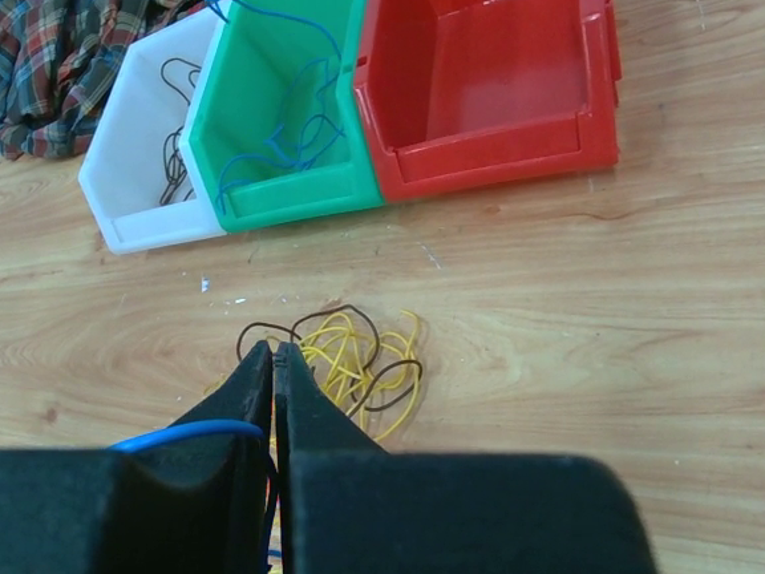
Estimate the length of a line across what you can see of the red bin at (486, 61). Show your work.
Actual size ≈ 12.3 cm
Edge pixels: (355, 85), (615, 85)
Apparent size = 615 − 355 = 260 px
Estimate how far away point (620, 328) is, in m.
0.256
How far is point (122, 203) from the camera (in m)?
0.463
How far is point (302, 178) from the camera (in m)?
0.349
